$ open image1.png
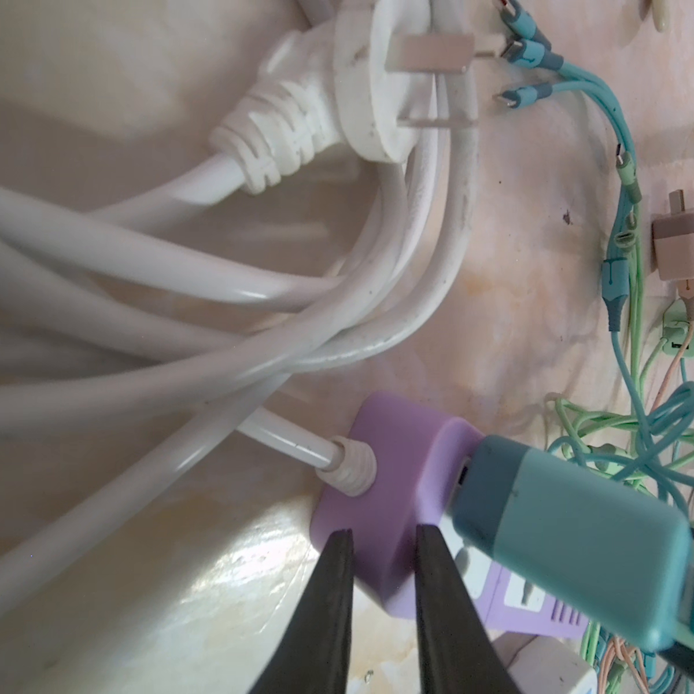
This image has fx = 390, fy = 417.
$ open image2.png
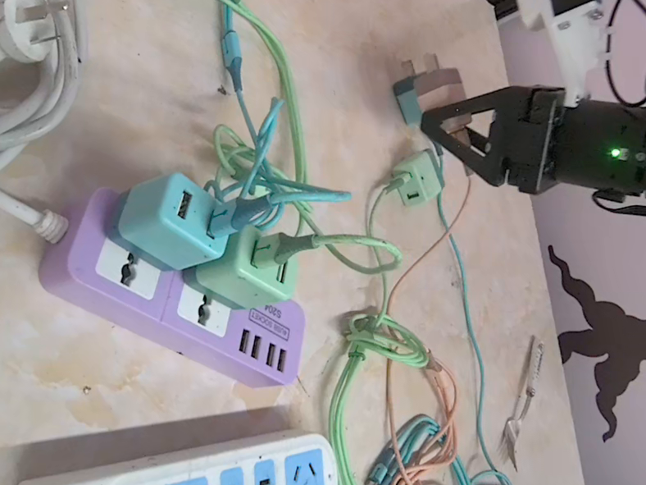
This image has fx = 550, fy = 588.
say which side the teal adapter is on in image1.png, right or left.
Right.
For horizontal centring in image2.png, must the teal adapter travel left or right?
Right.
